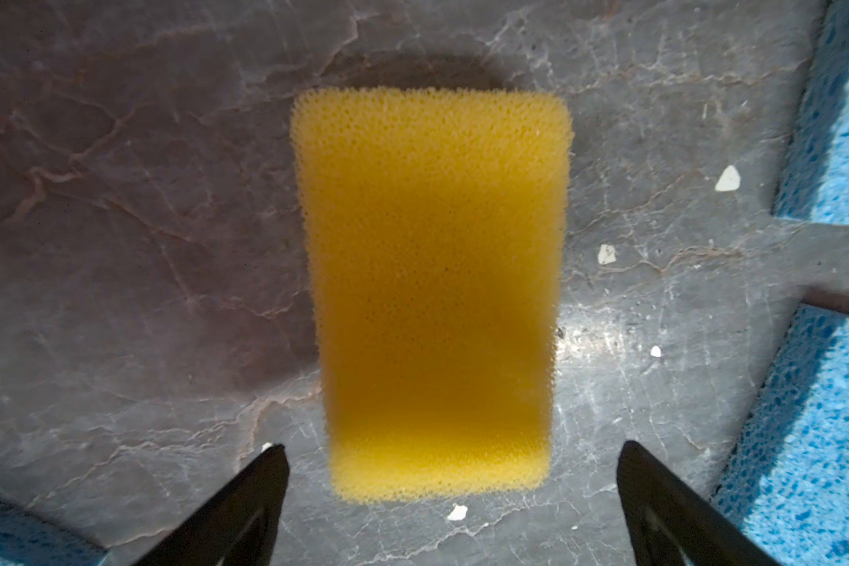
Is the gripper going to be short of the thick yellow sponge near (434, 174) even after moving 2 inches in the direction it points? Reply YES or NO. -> NO
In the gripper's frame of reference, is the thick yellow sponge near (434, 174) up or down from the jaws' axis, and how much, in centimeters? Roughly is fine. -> up by 7 centimeters
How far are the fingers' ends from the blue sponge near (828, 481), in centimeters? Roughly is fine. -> 16 centimeters
